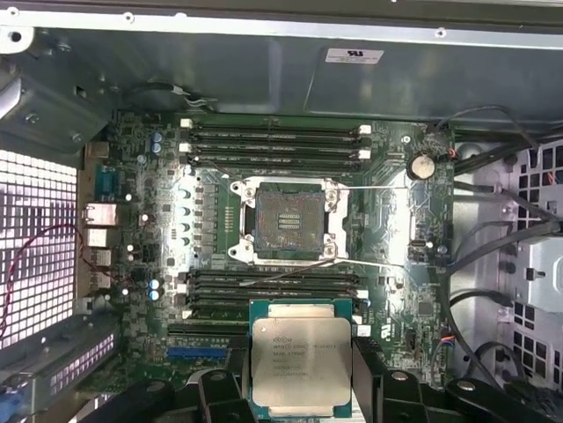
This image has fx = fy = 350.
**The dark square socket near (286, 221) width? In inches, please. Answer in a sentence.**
In reality, the dark square socket near (286, 221) is 2 inches wide.

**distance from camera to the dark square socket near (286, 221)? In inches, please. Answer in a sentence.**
The distance between the lens and the dark square socket near (286, 221) is 12 inches.

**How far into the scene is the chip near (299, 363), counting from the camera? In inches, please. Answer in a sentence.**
The distance between the lens and the chip near (299, 363) is 6 inches.

